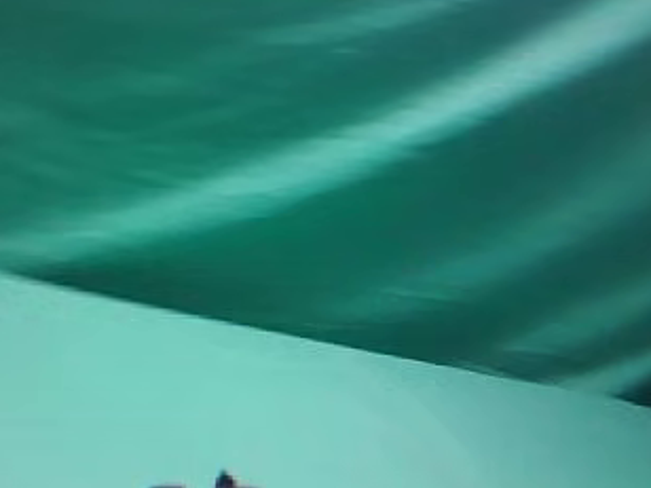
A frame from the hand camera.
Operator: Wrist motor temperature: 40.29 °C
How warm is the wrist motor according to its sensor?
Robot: The wrist motor reads 40.29 °C.
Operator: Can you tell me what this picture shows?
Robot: A blurry close view of dark green, fabric-like folds with light streaks above a smooth pale turquoise surface, with a small dark shape poking in at the bottom edge.
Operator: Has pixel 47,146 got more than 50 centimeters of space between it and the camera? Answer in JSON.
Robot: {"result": true}
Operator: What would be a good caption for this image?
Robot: Shiny green folds meet a pale turquoise surface.
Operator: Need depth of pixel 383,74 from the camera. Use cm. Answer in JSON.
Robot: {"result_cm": 62.8}
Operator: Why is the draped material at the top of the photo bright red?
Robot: It's actually green.
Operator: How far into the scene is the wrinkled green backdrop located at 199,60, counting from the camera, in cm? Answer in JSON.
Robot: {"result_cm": 64.6}
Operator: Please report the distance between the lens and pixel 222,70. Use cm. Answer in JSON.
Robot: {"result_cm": 64.6}
